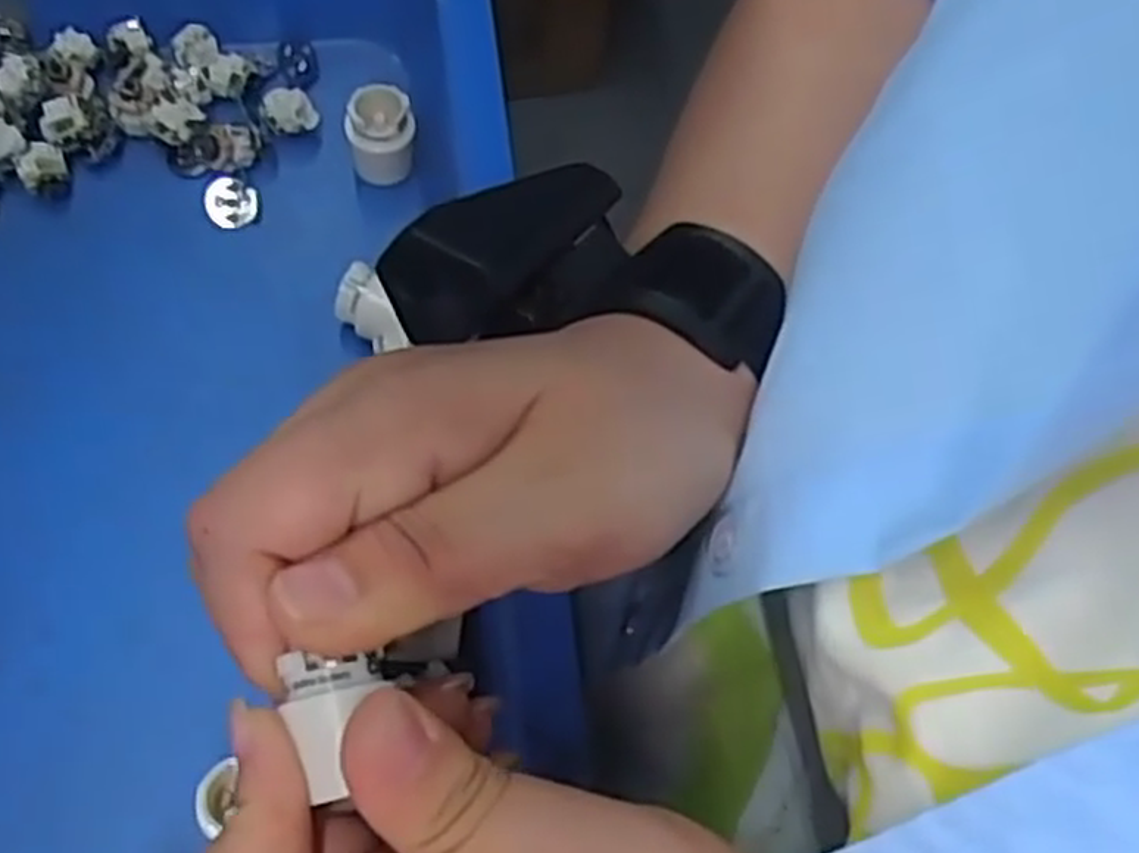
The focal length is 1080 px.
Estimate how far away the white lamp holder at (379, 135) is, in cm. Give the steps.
Edges: (379, 83), (380, 188)
Real size ≈ 3.3 cm
Size in pixels = sqrt((380 - 379)^2 + (188 - 83)^2) = 105 px
Distance from the camera = focal length * real size / size in pixels = 1080 * 3.3 / 105 = 33.9 cm
